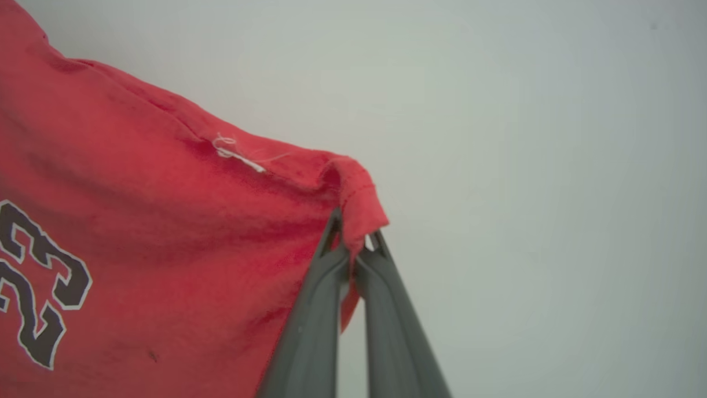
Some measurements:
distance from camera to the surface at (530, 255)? 29.4 centimetres
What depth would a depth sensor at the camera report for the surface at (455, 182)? 28.9 centimetres
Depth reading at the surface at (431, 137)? 28.3 centimetres
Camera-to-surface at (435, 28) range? 26.5 centimetres
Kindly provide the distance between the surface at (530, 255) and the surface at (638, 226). 11.1 centimetres
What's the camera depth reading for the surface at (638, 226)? 28.0 centimetres
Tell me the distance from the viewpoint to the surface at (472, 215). 29.3 centimetres
